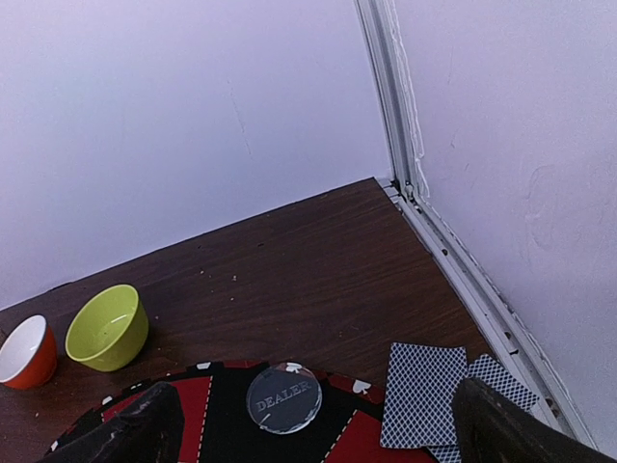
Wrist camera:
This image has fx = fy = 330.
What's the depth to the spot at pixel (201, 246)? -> That's 467 mm.
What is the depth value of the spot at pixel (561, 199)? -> The camera is 180 mm from the spot at pixel (561, 199).
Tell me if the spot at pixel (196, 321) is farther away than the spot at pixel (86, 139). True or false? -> False
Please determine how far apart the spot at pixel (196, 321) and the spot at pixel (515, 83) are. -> Roughly 377 mm in a straight line.
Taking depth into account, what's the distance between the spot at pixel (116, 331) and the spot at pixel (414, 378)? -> Somewhere around 340 mm.
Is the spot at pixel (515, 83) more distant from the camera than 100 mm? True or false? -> True
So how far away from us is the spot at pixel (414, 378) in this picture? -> Around 219 mm.
